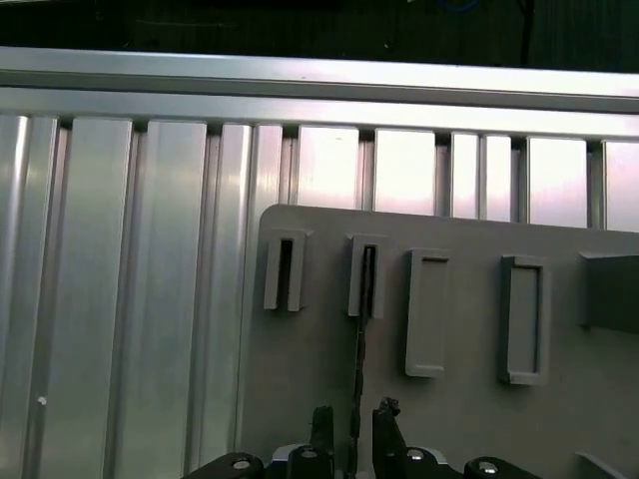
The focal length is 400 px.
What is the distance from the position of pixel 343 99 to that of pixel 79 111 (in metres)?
0.14

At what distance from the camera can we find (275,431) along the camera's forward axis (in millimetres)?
190

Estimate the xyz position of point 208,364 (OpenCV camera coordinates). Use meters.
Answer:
(-0.055, 0.060, 0.196)

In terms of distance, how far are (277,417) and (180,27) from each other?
3.745 feet

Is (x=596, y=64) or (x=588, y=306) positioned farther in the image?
(x=596, y=64)

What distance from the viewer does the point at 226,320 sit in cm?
19.7

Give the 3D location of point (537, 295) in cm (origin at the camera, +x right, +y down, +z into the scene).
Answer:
(10.2, 2.4, 18.3)

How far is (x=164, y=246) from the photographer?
0.20 meters

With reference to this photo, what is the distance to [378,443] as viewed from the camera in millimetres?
131

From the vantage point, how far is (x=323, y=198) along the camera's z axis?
201 mm

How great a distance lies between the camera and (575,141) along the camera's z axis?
0.670 feet

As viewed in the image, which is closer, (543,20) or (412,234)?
(412,234)

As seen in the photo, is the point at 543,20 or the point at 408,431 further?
the point at 543,20

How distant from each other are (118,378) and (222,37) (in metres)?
1.06

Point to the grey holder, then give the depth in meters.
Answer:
(470, 420), 0.188 meters

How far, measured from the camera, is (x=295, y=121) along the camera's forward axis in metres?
0.20

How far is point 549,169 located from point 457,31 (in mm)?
1024

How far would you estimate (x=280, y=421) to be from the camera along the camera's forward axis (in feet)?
0.62
